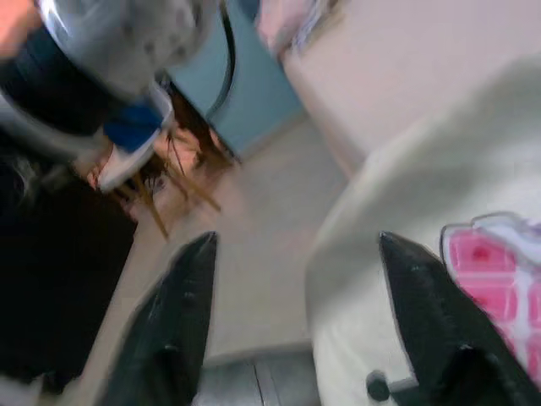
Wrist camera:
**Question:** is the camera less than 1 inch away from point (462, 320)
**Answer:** no

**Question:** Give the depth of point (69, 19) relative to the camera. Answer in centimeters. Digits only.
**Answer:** 14.2

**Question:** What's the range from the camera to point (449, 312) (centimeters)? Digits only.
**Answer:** 7.2

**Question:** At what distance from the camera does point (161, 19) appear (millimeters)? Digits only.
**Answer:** 150

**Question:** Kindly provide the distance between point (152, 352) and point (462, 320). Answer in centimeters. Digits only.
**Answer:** 6.3

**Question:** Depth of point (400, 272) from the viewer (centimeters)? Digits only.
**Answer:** 9.3

